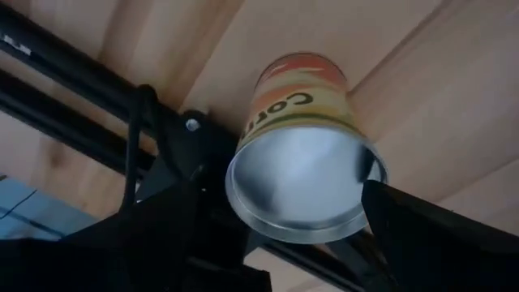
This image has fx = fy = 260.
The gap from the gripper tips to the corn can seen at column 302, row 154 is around 0.018 m.
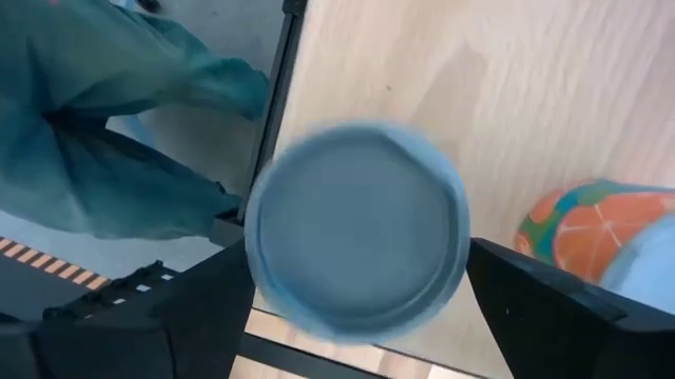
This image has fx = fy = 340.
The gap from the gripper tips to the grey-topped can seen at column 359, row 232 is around 0.008 m.
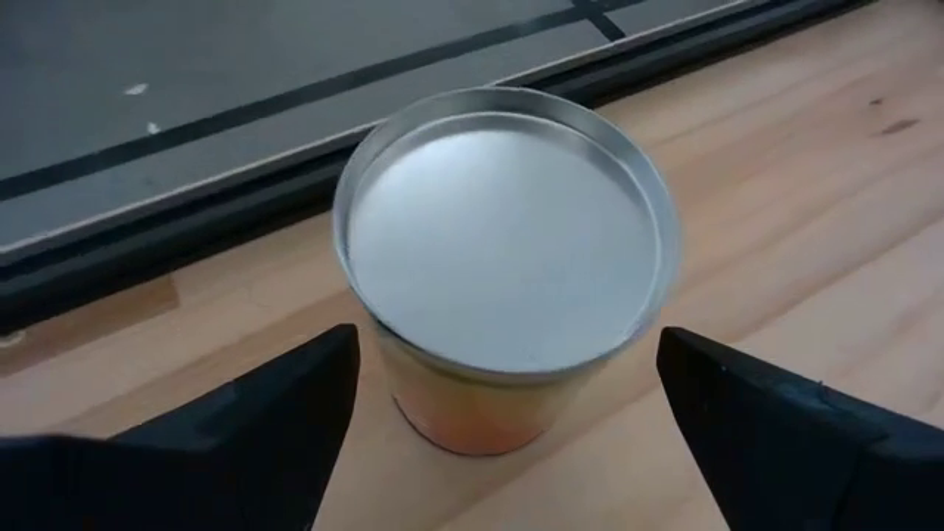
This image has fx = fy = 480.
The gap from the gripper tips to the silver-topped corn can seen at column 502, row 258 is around 0.036 m.
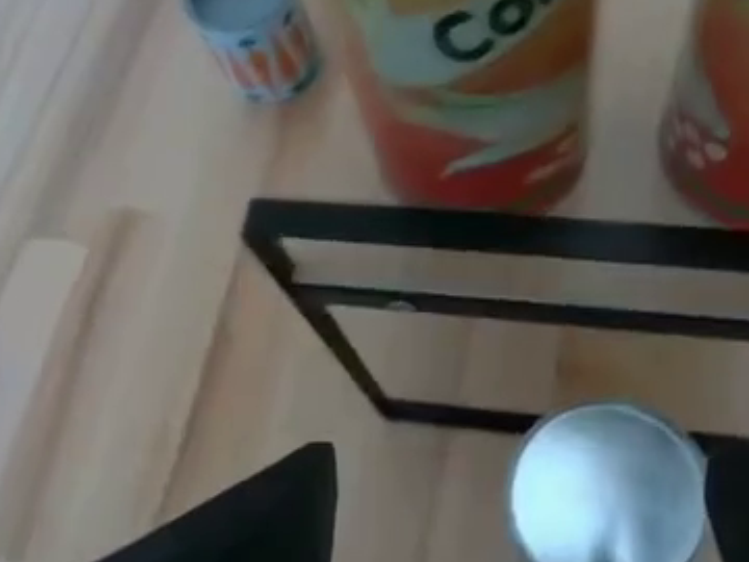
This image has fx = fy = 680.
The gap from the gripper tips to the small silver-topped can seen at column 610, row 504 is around 0.123 m.
